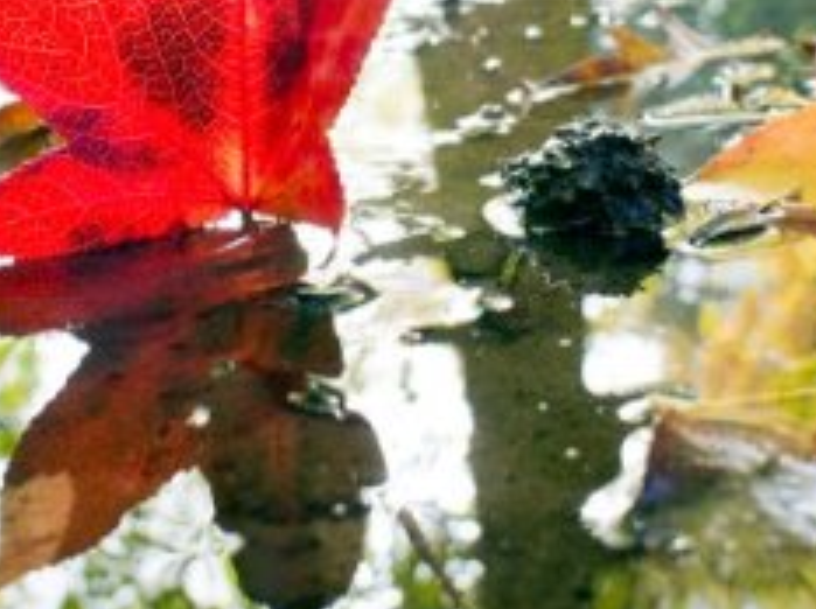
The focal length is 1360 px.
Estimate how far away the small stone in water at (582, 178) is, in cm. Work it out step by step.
Opposite edges: (502, 185), (682, 185)
Actual size ≈ 3.7 cm
Apparent size = 682 − 502 = 180 px
Depth = focal length × actual size / apparent size = 1360 × 3.7 / 180 = 28.0 cm
